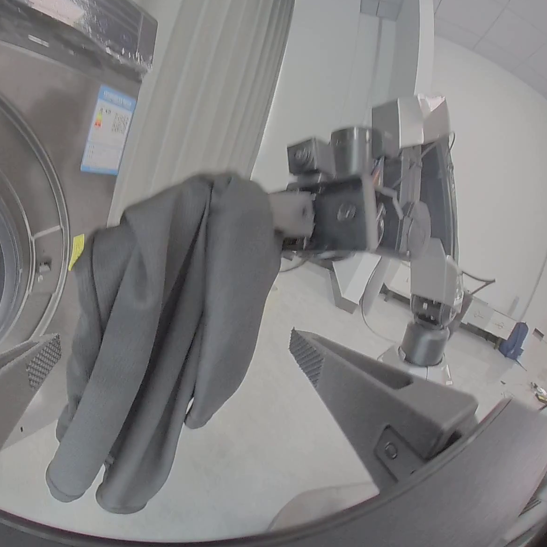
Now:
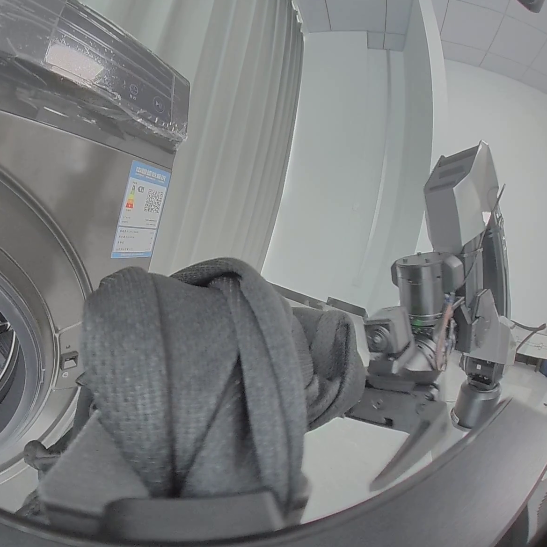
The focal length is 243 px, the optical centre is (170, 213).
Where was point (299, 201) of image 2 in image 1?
[276, 155]
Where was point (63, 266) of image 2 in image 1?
[39, 176]
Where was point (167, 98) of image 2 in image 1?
[134, 33]
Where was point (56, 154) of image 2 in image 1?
[35, 76]
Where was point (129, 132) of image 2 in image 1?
[99, 61]
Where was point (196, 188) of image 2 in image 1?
[171, 132]
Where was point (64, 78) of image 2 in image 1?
[43, 13]
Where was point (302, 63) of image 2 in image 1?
[291, 19]
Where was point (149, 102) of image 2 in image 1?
[116, 35]
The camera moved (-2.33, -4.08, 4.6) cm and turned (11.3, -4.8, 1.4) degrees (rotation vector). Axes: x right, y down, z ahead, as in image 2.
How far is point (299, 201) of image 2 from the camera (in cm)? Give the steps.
Same point in image 1: (276, 155)
Lens distortion: too large to triangulate
Estimated depth ≈ 222.8 cm
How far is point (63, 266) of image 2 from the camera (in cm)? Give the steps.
Same point in image 1: (39, 176)
Lens distortion: too large to triangulate
Estimated depth ≈ 22.2 cm
